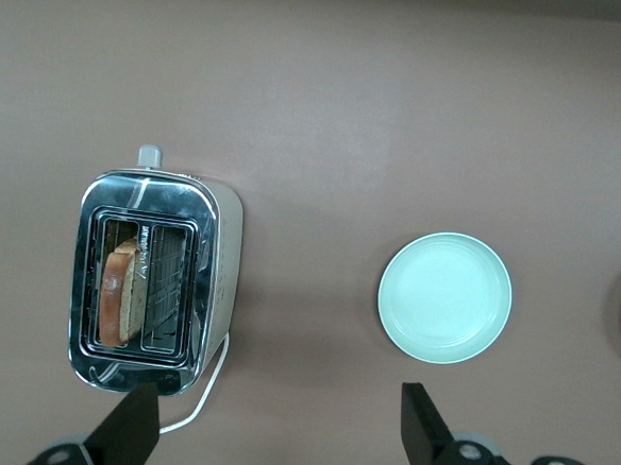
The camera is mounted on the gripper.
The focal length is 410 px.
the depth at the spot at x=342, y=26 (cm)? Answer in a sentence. It's about 59.7 cm away.
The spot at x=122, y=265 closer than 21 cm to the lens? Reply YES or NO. NO
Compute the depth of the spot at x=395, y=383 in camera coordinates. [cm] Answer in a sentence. It's roughly 64.2 cm from the lens.
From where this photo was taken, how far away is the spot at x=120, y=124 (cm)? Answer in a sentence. It's 60.8 cm away.
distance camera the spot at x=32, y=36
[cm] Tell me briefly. Approximately 59.6 cm.
